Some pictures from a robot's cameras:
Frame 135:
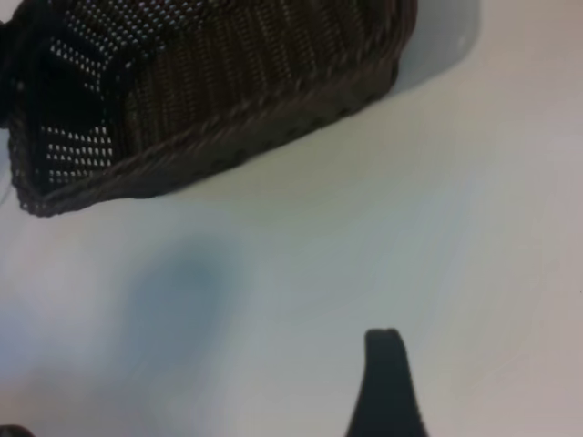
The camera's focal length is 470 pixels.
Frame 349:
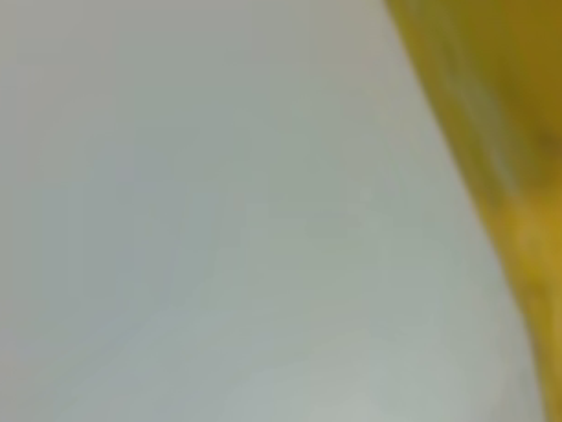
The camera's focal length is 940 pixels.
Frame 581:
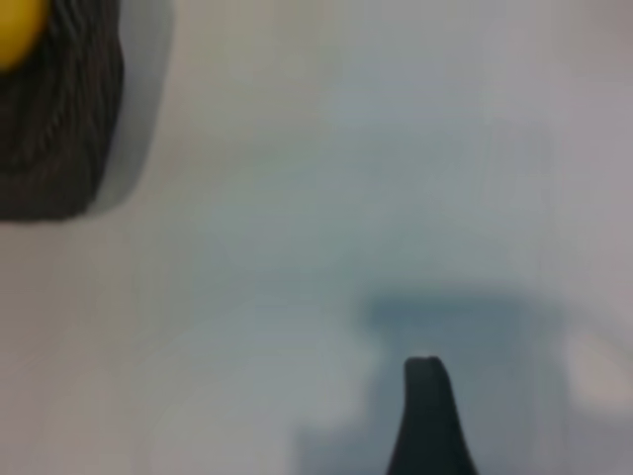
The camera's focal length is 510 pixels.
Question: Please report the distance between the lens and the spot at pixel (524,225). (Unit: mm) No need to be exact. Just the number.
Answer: 375

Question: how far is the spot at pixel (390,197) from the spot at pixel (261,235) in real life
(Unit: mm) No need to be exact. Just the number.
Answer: 103

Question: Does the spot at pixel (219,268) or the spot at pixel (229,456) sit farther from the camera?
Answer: spot at pixel (219,268)

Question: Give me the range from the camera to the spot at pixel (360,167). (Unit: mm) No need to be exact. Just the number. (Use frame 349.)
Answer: 240

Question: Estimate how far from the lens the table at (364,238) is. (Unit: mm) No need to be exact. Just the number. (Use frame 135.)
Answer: 363

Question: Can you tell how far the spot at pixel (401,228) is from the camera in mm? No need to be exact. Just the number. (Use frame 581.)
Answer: 379

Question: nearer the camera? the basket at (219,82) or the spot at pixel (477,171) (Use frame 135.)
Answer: spot at pixel (477,171)

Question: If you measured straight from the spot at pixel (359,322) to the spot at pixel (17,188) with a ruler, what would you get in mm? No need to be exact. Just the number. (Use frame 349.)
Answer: 98

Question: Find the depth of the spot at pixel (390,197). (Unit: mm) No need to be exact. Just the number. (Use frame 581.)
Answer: 389

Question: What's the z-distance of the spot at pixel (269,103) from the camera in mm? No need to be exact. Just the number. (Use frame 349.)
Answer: 243

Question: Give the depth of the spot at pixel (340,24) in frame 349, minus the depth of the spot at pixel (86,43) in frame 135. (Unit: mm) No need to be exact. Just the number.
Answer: -265

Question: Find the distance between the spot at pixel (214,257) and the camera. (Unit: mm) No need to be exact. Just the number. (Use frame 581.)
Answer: 381

